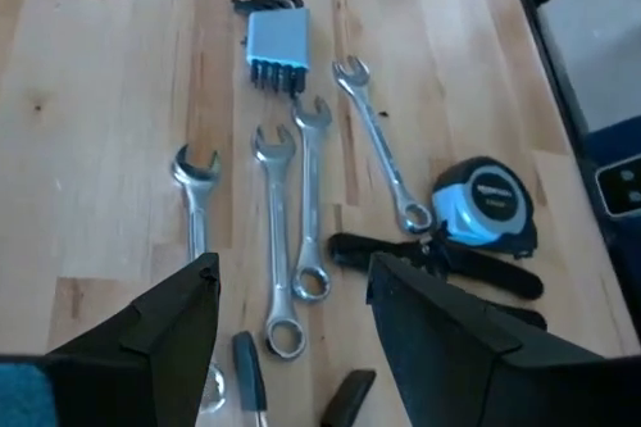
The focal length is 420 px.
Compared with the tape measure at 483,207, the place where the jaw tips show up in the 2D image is lower.
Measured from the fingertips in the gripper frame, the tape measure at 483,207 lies 13.2 cm to the right, 4.0 cm down and 15.3 cm forward.
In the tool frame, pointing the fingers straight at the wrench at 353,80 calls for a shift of 5.6 cm to the right and 3.4 cm up.
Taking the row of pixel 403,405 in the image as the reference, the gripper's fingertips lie above it.
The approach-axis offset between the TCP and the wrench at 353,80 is 22.5 cm.
